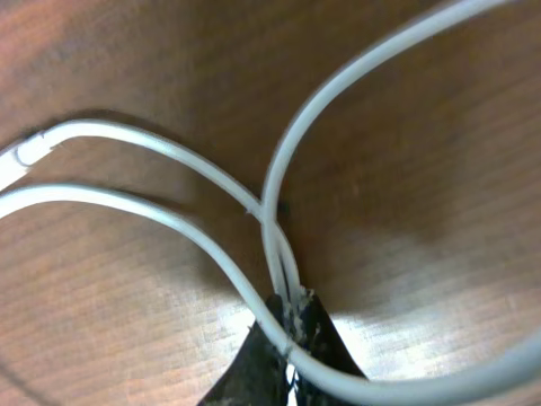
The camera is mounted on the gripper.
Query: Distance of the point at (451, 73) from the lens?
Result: about 7.6 centimeters
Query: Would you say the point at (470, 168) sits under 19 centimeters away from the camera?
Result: yep
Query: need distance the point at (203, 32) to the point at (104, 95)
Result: about 2.9 centimeters
